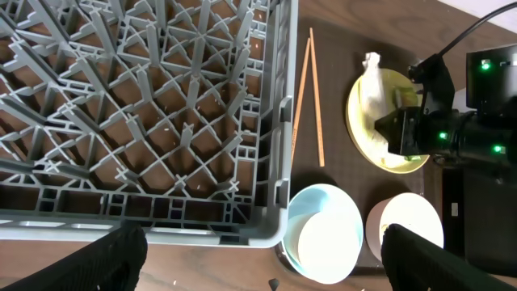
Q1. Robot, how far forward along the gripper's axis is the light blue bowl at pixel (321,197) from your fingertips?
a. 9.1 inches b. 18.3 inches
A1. a.

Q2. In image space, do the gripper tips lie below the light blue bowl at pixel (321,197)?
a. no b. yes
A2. b.

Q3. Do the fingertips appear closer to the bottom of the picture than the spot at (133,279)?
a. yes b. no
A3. b.

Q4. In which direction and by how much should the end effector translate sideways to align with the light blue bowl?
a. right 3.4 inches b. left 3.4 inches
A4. a.

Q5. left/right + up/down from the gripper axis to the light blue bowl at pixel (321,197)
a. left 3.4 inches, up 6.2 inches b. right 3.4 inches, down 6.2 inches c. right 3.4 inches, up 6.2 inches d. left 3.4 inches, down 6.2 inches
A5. b.

